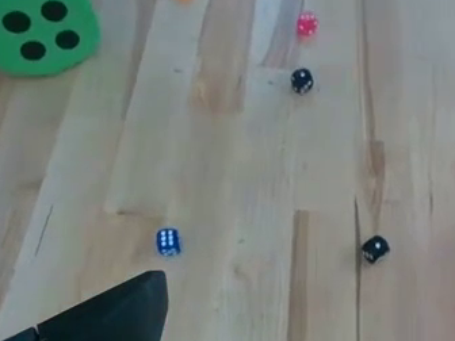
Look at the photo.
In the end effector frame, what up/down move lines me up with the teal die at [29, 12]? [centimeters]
Move 8.2 centimetres up.

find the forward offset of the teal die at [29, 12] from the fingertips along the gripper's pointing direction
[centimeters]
Approx. 23.4 centimetres.

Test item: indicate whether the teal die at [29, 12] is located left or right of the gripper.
Going by the photo, left.

